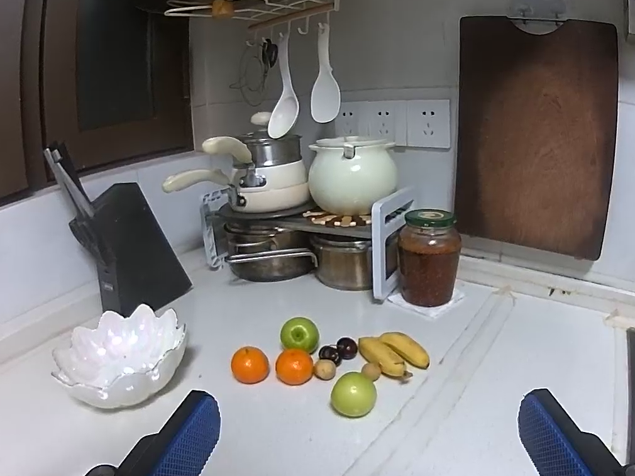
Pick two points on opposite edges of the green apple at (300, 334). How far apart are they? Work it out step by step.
True span ≈ 5.1 cm
Edge pixels: (280, 330), (319, 338)
Apparent span = √((319 - 280)² + (338 - 330)²) = 40 px
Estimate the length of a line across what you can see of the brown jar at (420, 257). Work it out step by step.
True span ≈ 9.4 cm
Edge pixels: (398, 255), (458, 261)
Apparent span = √((458 - 398)² + (261 - 255)²) = 60 px
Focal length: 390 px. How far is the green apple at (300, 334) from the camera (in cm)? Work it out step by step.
Distance from the camera = focal length · true span / apparent span = 390 · 5.1 / 40 = 49.7 cm
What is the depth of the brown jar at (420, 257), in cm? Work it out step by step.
Distance from the camera = focal length · true span / apparent span = 390 · 9.4 / 60 = 61.1 cm
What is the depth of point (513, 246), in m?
0.661
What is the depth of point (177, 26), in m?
0.650
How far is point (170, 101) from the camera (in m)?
0.705
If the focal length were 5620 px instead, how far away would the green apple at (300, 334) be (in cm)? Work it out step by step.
Distance from the camera = focal length · true span / apparent span = 5620 · 5.1 / 40 = 716.5 cm
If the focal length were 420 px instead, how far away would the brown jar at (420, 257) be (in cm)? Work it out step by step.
Distance from the camera = focal length · true span / apparent span = 420 · 9.4 / 60 = 65.8 cm
